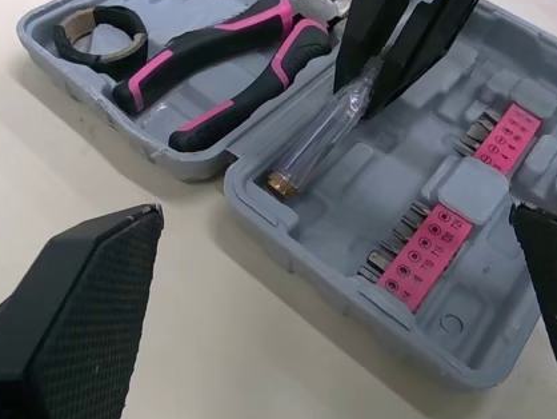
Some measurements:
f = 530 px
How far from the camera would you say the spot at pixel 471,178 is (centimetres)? 20.6 cm
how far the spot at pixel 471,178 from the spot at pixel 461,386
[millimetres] 82 mm
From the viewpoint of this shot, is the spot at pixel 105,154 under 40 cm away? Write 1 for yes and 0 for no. 1
